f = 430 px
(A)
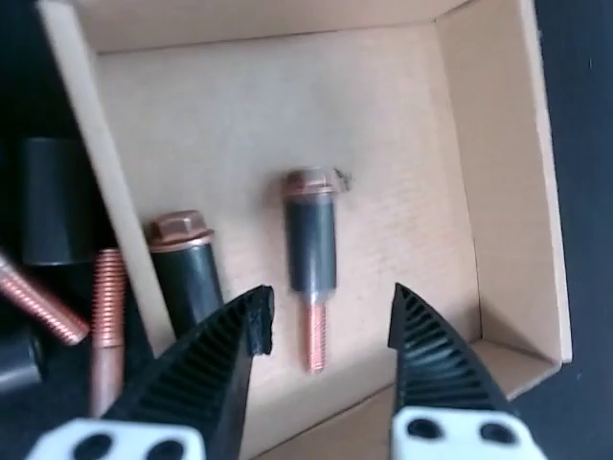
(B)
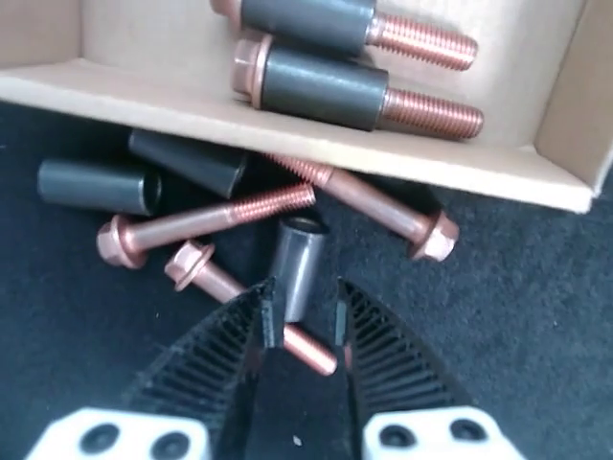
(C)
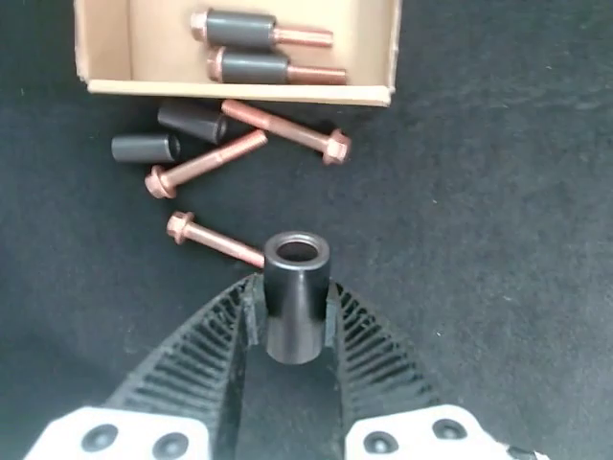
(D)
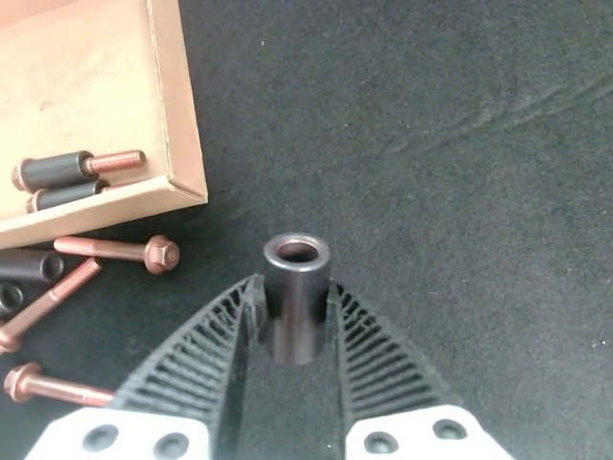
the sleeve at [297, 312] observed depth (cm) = 12.6
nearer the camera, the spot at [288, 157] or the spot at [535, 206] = spot at [535, 206]
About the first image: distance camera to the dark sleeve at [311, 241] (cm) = 15.2
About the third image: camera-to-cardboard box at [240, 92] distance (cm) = 20.7
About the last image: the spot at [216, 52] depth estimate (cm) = 25.9
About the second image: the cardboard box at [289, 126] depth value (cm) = 11.4
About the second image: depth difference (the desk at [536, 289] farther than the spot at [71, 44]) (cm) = 2.6
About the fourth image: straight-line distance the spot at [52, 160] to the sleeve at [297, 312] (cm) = 19.3
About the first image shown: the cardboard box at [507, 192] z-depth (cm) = 18.9
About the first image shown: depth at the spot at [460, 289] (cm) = 21.3
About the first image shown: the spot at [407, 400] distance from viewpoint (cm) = 9.1
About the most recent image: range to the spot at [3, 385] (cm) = 23.6
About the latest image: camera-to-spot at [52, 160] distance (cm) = 24.1
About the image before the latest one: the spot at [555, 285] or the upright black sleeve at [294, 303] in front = upright black sleeve at [294, 303]
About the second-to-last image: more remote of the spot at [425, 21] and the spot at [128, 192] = spot at [128, 192]
